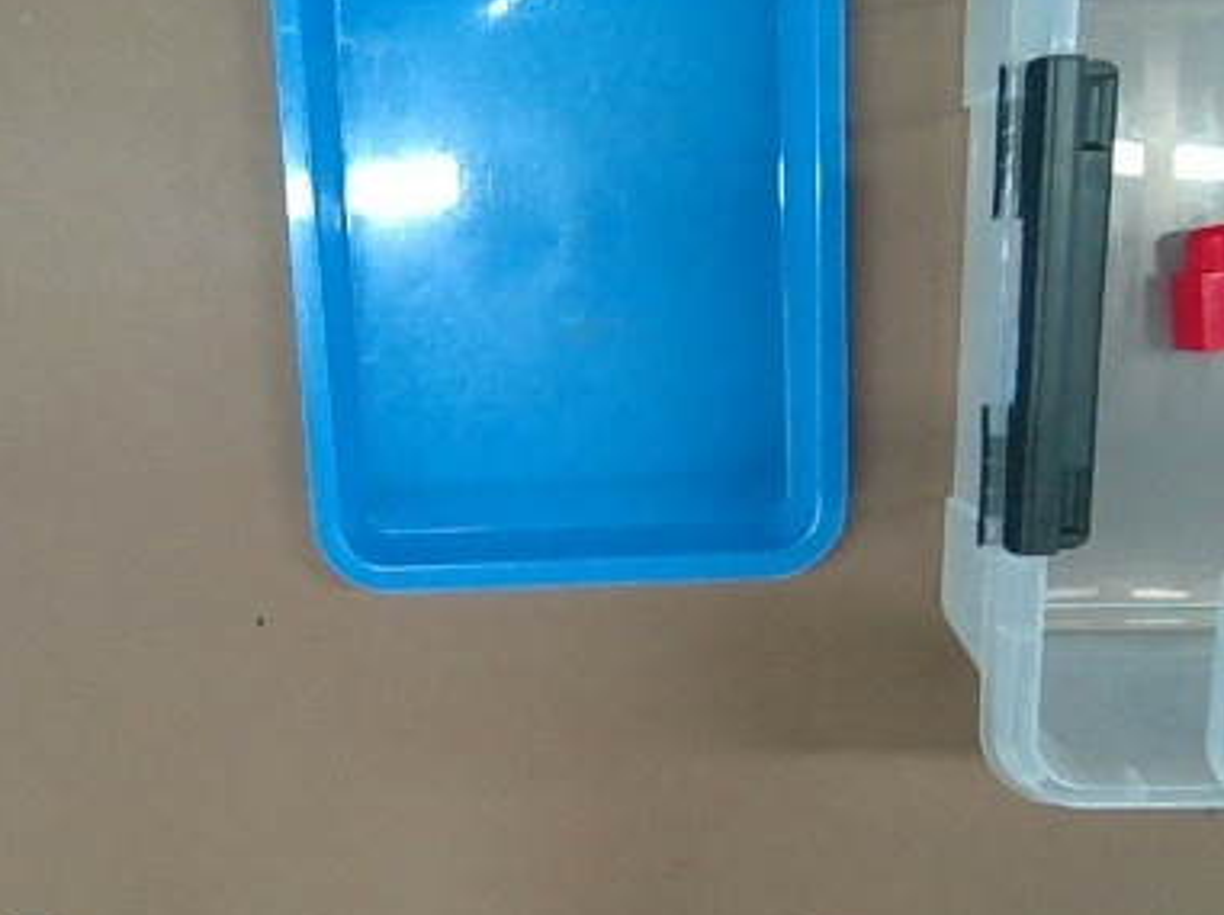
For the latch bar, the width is 3.1 cm.
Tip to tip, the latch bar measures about 17.7 cm.
